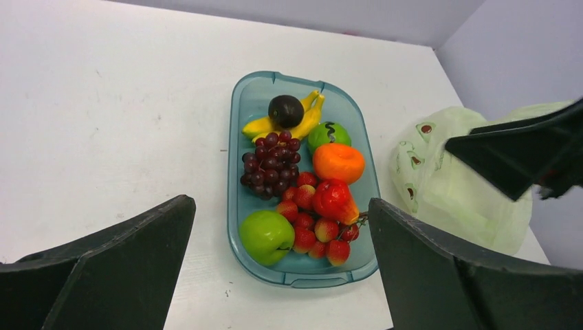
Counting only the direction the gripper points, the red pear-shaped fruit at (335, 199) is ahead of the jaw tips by 15.6 cm.
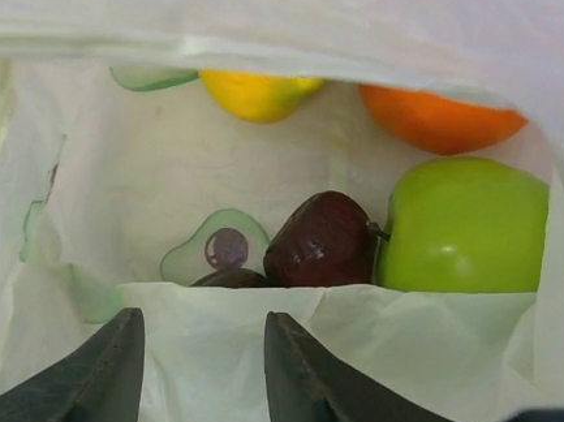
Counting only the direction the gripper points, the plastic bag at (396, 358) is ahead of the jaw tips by 1.9 cm.
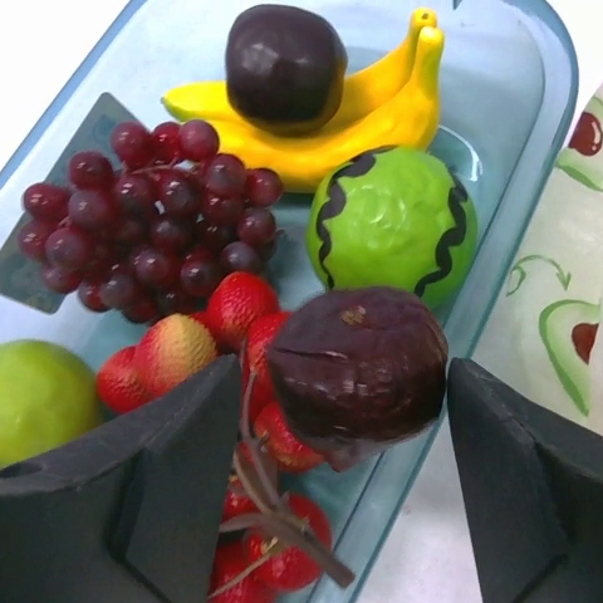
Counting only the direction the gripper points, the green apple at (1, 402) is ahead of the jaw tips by 4.0 cm.
